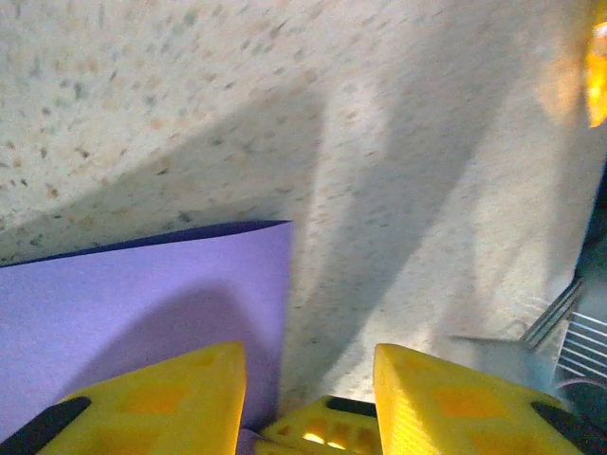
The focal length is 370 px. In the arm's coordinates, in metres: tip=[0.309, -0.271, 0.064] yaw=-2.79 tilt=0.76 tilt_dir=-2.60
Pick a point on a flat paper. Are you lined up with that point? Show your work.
Flat paper: at (142, 303)
Where the gripper would land if lowered straight down: (205, 285)
Offset right in the picture ≈ -0.021 m
Offset up in the picture ≈ 0.000 m
Picture right, in the arm's axes = (cos(yaw), sin(yaw)) = (cos(-2.79), sin(-2.79)) = (-0.939, -0.344)
Picture up, in the arm's axes = (-sin(yaw), cos(yaw)) = (0.344, -0.939)
Move = offset right * picture right + offset up * picture up = -0.021 * (-0.939, -0.344) + 0.000 * (0.344, -0.939) = (0.020, 0.007) m
New position = tip + move = (0.309, -0.271) + (0.020, 0.007) = (0.329, -0.264) m
Length of the move = sqrt(0.020^2 + 0.007^2) = 0.021 m
Lined up (within 0.02 m)? 0.021 >= 0.02, so no
